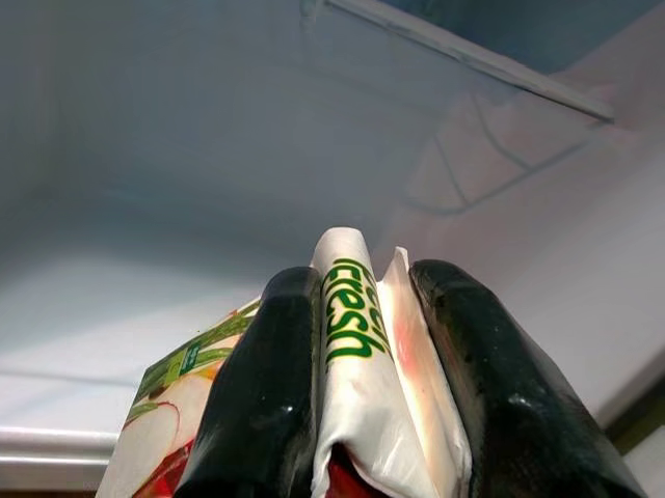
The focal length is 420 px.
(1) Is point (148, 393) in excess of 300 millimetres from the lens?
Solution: no
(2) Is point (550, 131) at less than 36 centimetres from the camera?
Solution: yes
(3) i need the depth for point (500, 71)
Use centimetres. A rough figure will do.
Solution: 28 centimetres
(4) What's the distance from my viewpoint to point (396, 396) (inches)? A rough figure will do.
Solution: 3 inches
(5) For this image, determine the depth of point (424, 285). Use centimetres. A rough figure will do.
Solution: 8 centimetres
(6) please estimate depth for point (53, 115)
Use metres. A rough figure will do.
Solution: 0.28 metres
